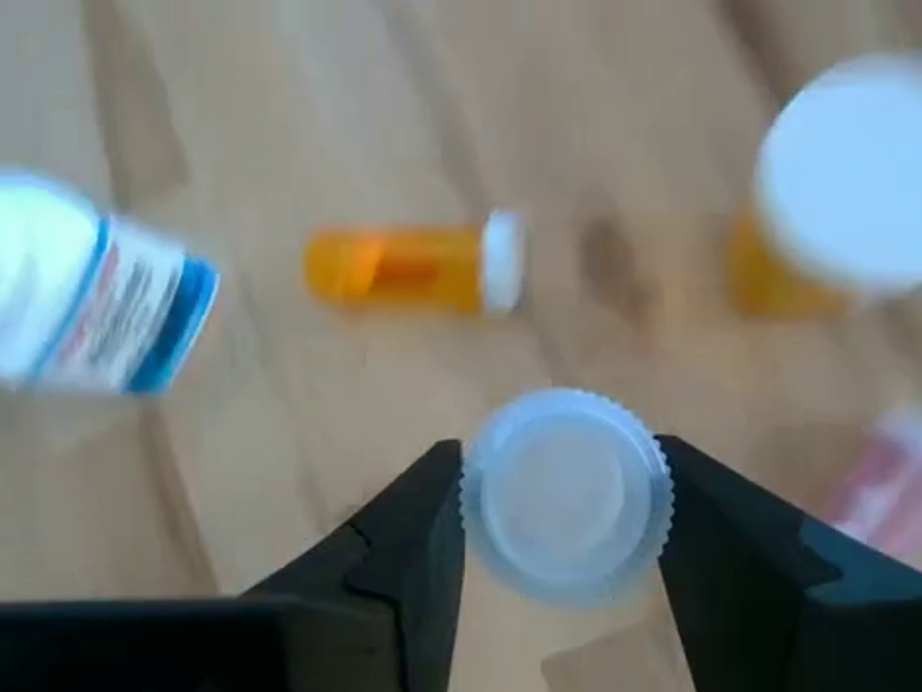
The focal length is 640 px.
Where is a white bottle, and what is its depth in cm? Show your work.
Location: (562, 491)
Edges: (567, 389), (567, 604)
Span in pixels = 604 - 389 = 215 px
Real span ≈ 3.1 cm
Depth = focal length × real span / span in pixels = 640 × 3.1 / 215 = 9.2 cm
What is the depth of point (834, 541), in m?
0.069
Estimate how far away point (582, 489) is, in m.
0.091
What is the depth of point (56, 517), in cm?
21.2
